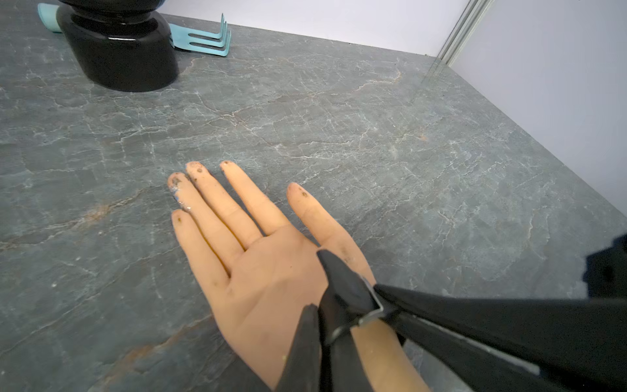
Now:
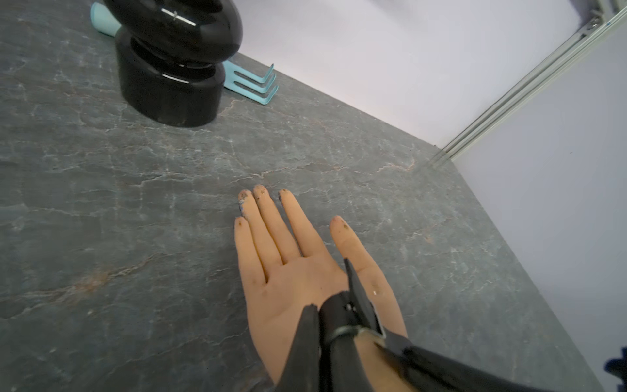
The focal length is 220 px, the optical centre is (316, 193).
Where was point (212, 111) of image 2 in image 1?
[172, 70]
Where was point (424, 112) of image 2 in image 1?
[402, 20]
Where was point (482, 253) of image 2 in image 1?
[489, 140]
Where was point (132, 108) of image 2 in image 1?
[99, 85]
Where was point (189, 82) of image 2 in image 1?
[135, 39]
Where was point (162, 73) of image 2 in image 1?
[108, 37]
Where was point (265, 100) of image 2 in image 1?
[224, 52]
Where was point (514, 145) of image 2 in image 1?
[512, 19]
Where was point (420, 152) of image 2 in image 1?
[406, 63]
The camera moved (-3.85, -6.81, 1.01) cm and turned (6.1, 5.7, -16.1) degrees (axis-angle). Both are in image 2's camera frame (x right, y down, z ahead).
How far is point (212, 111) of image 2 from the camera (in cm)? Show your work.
Same point in image 1: (172, 70)
Lens distortion: small, but non-square pixels can throw off triangulation
Depth by eye ≈ 24.3 cm
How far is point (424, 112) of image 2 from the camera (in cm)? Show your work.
Same point in image 1: (402, 20)
Lens distortion: small, but non-square pixels can throw off triangulation
Depth by eye ≈ 58.2 cm
